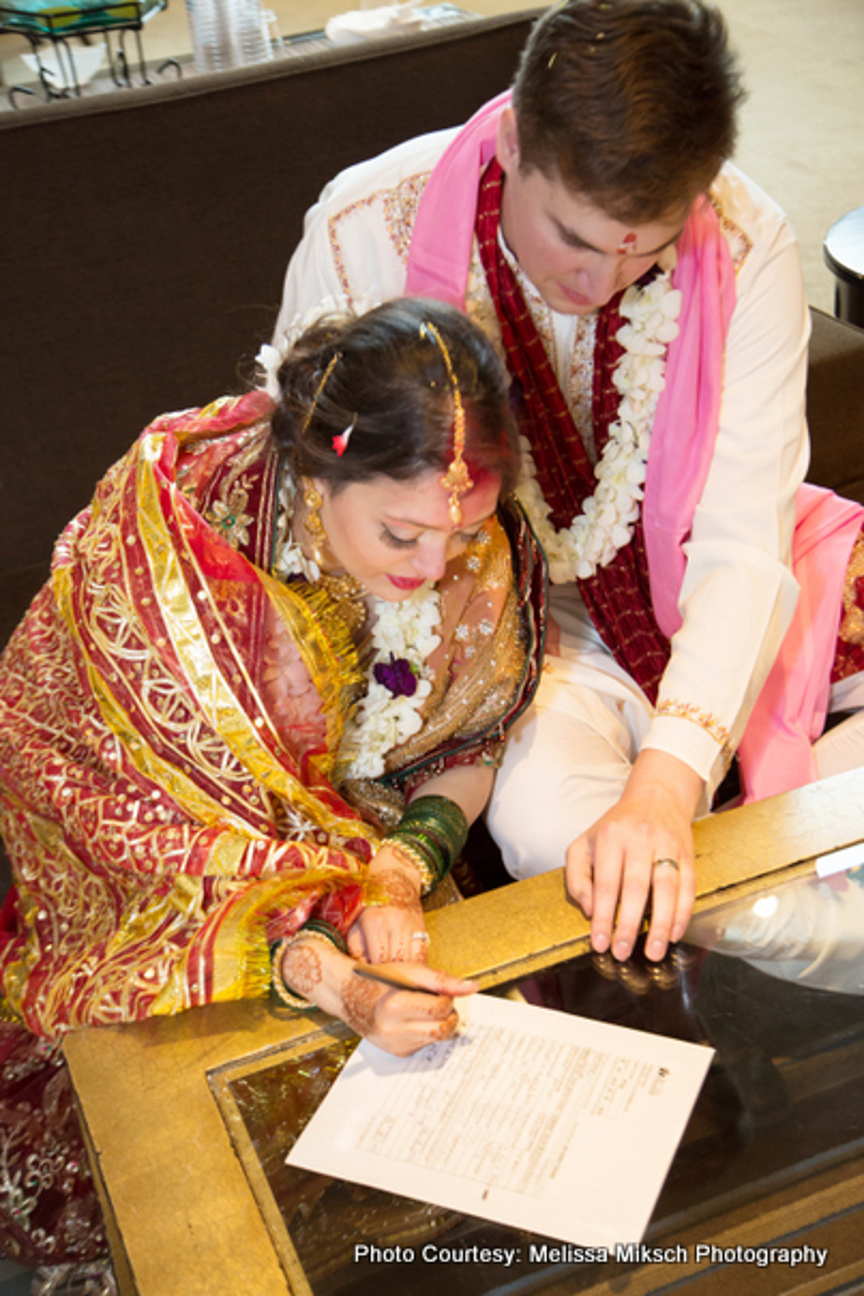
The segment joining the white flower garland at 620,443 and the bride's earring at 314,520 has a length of 0.33 meters.
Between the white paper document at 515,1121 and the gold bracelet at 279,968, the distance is 0.21 meters.
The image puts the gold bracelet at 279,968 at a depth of 1.37 meters.
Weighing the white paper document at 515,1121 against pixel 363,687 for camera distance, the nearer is the white paper document at 515,1121.
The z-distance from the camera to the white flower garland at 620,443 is 1.73 meters.
